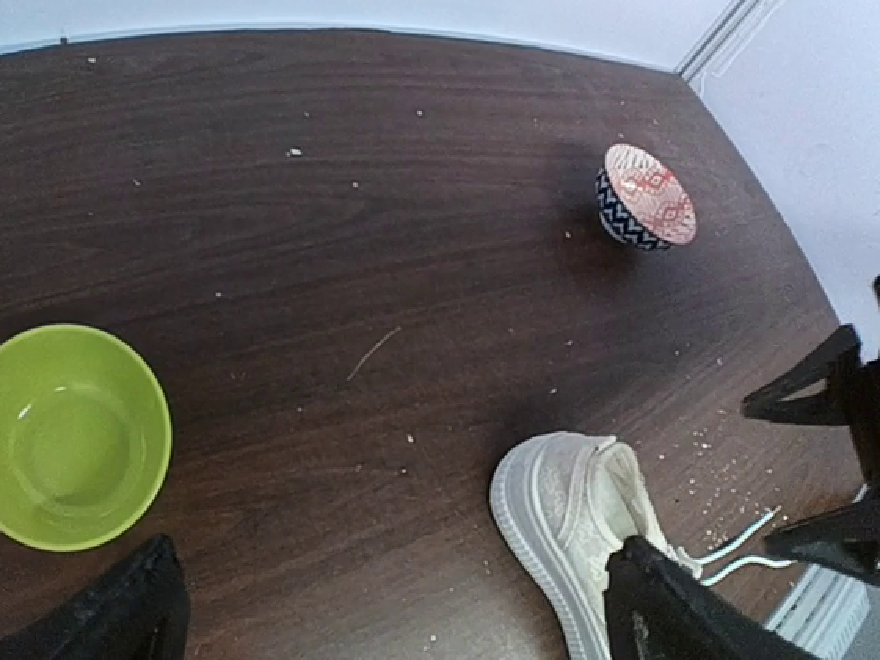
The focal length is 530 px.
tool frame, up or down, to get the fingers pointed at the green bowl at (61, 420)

For pointing at the green bowl at (61, 420), the required vertical shift in the gripper's own frame is down.

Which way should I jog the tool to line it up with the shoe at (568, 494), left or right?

Right for the shoe at (568, 494).

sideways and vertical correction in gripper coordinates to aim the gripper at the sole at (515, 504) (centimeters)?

To center the sole at (515, 504) on the tool axis, the gripper moves 7.2 centimeters to the right and 14.8 centimeters down.

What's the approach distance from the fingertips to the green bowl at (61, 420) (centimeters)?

13.2 centimeters along the approach axis.

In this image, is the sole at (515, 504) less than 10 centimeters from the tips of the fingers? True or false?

False.

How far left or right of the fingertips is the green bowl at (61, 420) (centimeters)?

For the green bowl at (61, 420): 18.4 centimeters to the left.

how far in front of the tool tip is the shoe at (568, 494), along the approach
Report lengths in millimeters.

That'd be 139 millimeters.

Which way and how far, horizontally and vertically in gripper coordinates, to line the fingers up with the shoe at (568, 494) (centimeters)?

In the tool frame, pointing the fingers straight at the shoe at (568, 494) calls for a shift of 9.6 centimeters to the right and 12.3 centimeters down.

